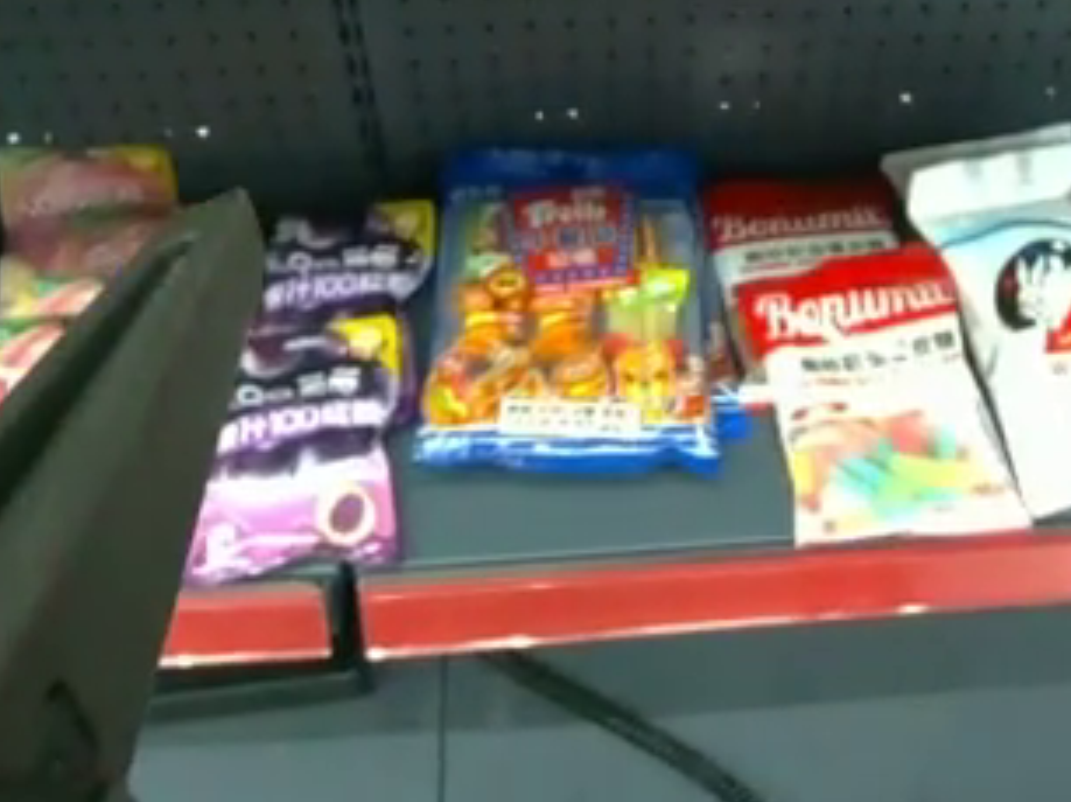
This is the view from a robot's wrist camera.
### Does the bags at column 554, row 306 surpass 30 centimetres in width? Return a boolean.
false

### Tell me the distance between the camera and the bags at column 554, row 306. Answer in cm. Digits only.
66.1

